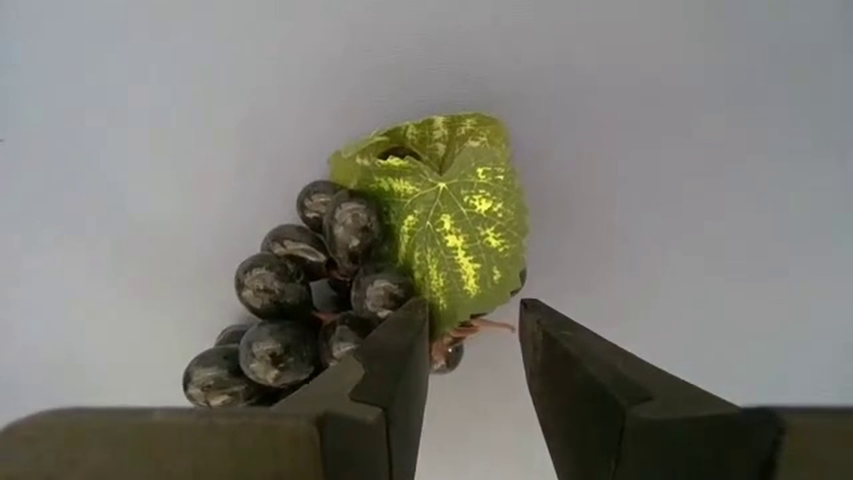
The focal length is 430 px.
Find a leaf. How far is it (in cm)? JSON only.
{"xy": [431, 166], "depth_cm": 10.9}
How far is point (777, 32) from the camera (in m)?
0.13
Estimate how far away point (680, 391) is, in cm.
6.1
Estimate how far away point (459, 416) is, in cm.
17.5
